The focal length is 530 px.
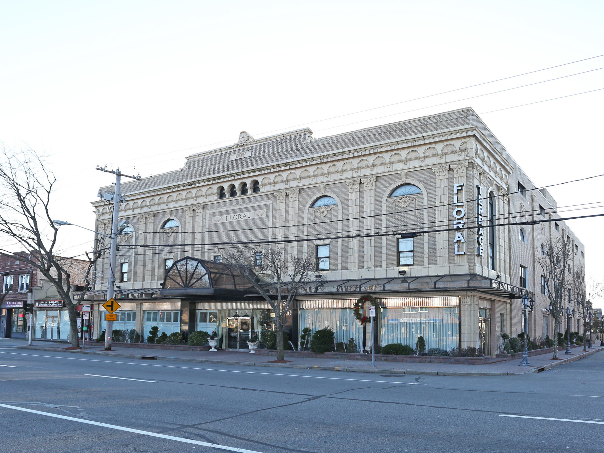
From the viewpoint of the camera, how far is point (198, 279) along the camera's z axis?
2952 cm

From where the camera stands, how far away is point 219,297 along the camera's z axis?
31794 millimetres

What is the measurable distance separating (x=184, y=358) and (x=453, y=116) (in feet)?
60.7

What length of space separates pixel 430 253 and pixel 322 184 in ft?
25.0

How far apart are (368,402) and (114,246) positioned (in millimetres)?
23990

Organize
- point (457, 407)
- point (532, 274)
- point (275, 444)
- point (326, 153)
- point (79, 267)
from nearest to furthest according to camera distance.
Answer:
point (275, 444), point (457, 407), point (326, 153), point (532, 274), point (79, 267)

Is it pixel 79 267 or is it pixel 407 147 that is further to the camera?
pixel 79 267

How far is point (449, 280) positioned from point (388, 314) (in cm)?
395

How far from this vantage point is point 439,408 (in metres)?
10.7

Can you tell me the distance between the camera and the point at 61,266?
118 feet

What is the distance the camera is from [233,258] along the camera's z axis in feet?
92.6

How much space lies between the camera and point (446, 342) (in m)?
25.1

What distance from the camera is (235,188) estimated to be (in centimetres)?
3448

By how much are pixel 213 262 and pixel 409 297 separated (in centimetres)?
1105

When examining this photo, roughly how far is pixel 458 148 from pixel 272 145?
40.2 feet

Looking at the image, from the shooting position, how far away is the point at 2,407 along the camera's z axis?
1077cm

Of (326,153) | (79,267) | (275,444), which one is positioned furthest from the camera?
(79,267)

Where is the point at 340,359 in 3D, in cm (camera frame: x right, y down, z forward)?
(191, 658, 2609)

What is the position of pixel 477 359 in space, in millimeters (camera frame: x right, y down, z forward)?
(7874, 5939, 23466)

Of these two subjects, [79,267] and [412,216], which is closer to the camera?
[412,216]

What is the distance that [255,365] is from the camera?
2431 centimetres

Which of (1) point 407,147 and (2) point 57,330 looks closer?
(1) point 407,147

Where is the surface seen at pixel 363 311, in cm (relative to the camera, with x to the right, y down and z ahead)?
(316, 435, 2712)
